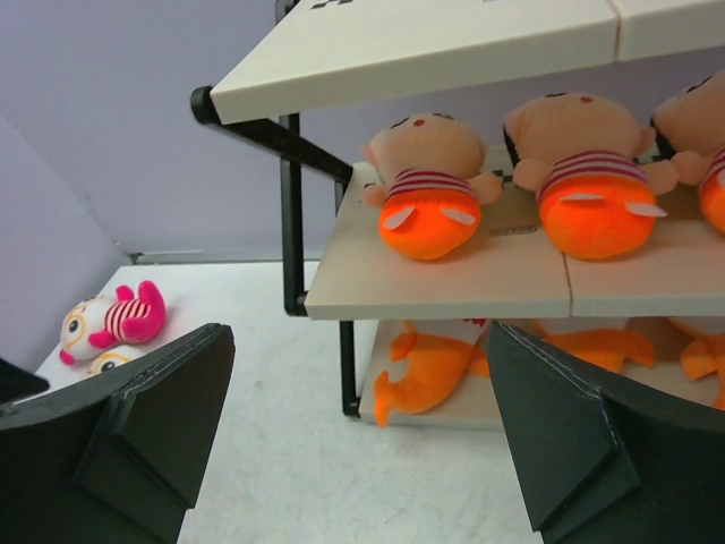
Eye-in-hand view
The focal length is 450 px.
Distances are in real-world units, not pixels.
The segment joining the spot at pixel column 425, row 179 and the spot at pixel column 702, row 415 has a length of 34 centimeters.
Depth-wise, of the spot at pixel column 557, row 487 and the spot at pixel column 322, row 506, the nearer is the spot at pixel column 557, row 487.
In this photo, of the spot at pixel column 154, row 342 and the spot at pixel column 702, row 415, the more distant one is the spot at pixel column 154, row 342.
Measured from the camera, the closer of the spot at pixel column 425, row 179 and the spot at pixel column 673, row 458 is the spot at pixel column 673, row 458.
